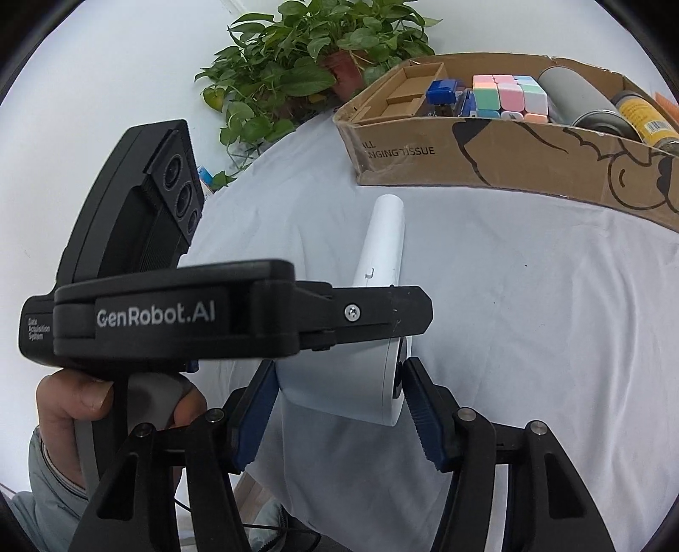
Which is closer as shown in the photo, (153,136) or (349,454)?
(153,136)

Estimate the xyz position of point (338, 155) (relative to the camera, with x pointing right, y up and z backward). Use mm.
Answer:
(-5, 179, -307)

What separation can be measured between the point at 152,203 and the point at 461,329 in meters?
0.164

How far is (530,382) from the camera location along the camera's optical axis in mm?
103

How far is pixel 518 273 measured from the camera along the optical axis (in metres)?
0.135

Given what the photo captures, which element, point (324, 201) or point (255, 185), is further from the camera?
point (255, 185)

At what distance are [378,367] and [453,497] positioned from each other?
59 mm

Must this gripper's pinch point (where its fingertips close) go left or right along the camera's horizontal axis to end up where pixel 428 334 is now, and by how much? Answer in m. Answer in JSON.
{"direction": "right", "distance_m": 0.050}

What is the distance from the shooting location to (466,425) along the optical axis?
67mm

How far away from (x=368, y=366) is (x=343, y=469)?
0.077m

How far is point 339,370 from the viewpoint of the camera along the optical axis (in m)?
0.102

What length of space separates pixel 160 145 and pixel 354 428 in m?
0.169

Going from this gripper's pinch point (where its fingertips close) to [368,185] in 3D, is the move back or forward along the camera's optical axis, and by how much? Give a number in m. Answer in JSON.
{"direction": "forward", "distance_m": 0.116}

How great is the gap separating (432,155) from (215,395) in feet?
0.929

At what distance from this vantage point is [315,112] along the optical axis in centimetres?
50.5

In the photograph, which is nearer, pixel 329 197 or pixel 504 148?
pixel 504 148

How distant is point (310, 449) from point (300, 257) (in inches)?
6.26

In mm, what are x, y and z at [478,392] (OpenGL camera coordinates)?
(71, -52, -114)

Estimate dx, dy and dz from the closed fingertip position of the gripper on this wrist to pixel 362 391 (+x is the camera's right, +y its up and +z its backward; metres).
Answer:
(0.007, -0.004, 0.029)

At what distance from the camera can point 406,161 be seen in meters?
0.210

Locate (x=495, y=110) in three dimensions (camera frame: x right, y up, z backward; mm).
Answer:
(113, 133, -131)

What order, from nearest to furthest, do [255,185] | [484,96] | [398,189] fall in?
[484,96] → [398,189] → [255,185]

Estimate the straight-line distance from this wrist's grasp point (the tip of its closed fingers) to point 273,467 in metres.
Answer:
0.094

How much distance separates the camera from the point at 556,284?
11.9cm

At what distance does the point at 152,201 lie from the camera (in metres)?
0.076

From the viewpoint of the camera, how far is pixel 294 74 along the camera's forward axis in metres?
0.392

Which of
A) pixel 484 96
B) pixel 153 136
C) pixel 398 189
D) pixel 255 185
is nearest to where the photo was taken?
pixel 153 136
